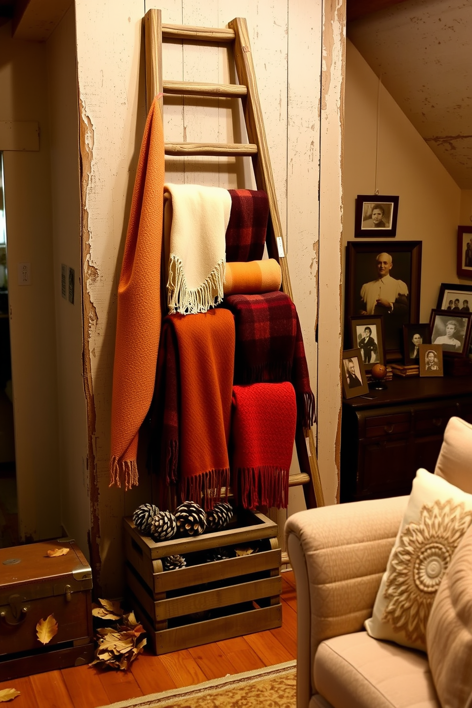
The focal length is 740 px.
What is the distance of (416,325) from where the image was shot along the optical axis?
3607 mm

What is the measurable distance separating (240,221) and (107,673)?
58.2 inches

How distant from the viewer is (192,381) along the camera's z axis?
2.35 m

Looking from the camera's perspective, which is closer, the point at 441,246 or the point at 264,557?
the point at 264,557

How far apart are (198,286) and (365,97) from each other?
1614 mm

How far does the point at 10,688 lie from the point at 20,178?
74.4 inches

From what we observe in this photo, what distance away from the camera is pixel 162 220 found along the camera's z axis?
2287mm

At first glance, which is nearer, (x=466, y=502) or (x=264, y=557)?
(x=466, y=502)

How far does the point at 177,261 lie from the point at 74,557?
1.00 metres

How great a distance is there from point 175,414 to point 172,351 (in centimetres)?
20

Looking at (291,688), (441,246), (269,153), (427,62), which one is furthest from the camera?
(441,246)

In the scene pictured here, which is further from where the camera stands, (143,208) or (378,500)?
(143,208)

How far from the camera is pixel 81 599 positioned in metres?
2.26

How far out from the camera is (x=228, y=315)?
240 centimetres

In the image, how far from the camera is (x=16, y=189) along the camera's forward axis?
297 cm

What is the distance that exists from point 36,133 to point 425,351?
200 centimetres

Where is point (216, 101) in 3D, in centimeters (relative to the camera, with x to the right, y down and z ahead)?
(-7, -87, 253)

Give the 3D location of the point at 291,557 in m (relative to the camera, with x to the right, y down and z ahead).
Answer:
(0.13, 0.49, 1.77)

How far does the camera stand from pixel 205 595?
7.68ft

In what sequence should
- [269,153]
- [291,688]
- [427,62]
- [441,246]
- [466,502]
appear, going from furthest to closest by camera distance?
[441,246]
[427,62]
[269,153]
[291,688]
[466,502]

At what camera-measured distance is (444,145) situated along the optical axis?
3.55 m

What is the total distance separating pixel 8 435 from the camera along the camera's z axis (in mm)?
3508

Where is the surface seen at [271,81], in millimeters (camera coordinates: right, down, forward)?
(124, -957, 2584)
